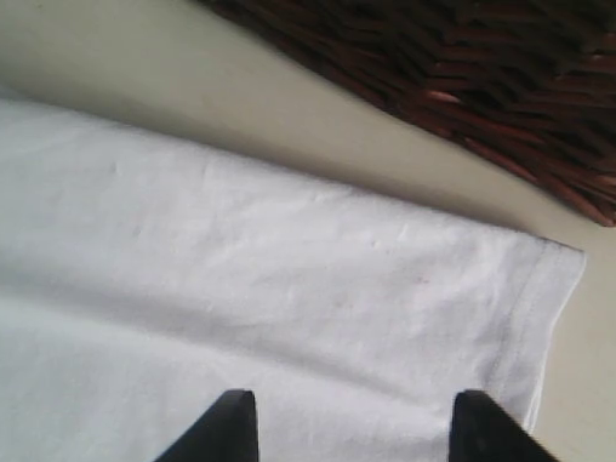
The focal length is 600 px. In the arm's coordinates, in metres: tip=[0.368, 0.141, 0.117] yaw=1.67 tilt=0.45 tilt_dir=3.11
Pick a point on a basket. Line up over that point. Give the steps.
Basket: pixel (605, 102)
Spot straight below the gripper: (322, 370)
Gap right in the image ≈ 0.087 m
Gap up in the image ≈ 0.094 m
Image right, in the arm's axes = (cos(yaw), sin(yaw)) = (cos(1.67), sin(1.67)) = (-0.099, 0.995)
Image up, in the arm's axes = (-sin(yaw), cos(yaw)) = (-0.995, -0.099)
Move = gap right · image right + gap up · image up = 0.087 · (-0.099, 0.995) + 0.094 · (-0.995, -0.099) = (-0.102, 0.077) m
Target = tip + move = (0.368, 0.141) + (-0.102, 0.077) = (0.266, 0.218) m
Distance to move = √((-0.102)² + 0.077²) = 0.128 m
Lined up already (within 0.02 m)? 0.128 ≥ 0.02, so no
